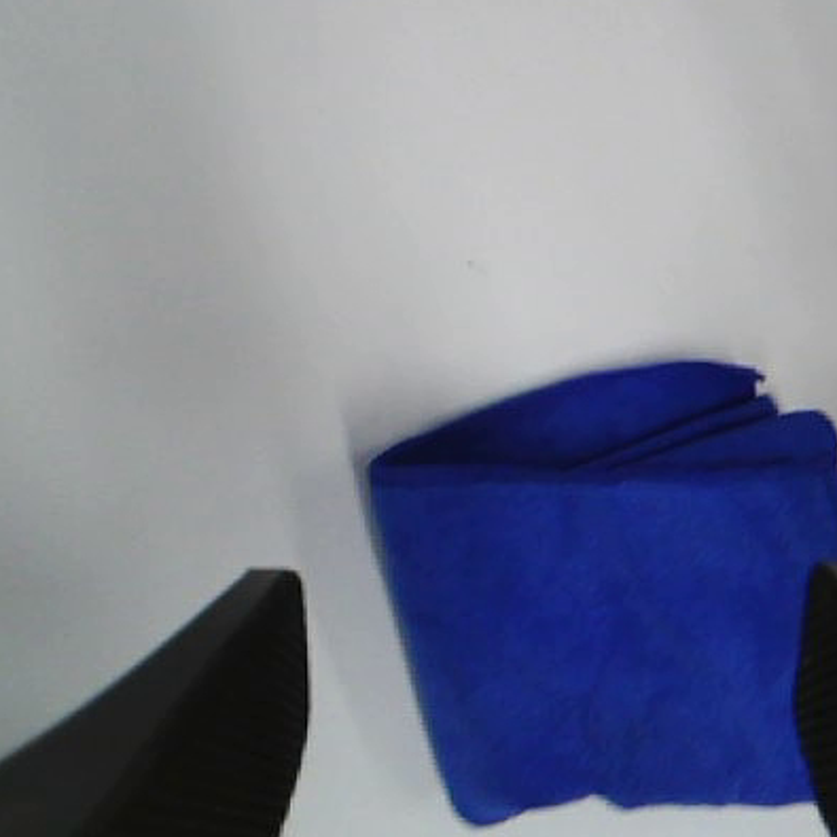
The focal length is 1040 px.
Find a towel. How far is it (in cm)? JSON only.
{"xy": [621, 585], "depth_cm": 33.4}
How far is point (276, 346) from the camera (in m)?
0.34
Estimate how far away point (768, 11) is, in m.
0.44
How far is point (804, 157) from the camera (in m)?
0.43
